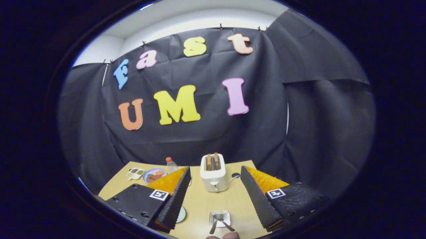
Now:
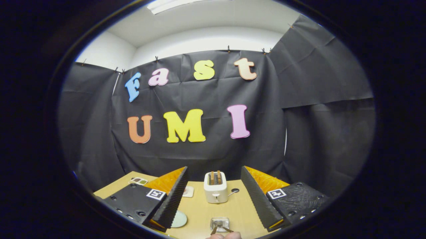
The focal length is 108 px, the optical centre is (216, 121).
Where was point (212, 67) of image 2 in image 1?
[203, 43]
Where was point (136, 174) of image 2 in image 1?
[134, 164]
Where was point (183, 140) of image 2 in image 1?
[177, 120]
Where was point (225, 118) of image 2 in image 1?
[221, 93]
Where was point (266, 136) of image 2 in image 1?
[267, 113]
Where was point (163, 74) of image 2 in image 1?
[151, 55]
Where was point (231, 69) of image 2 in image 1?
[224, 44]
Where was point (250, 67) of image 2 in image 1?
[245, 42]
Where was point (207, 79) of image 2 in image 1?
[198, 54]
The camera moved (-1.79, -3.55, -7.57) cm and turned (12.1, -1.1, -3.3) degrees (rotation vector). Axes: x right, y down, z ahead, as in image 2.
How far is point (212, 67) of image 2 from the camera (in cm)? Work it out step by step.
Match in image 1: (203, 43)
Lens distortion: too large to triangulate
Depth ≈ 89.7 cm
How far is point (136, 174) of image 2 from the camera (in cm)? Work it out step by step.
Match in image 1: (134, 164)
Lens distortion: too large to triangulate
Depth ≈ 67.9 cm
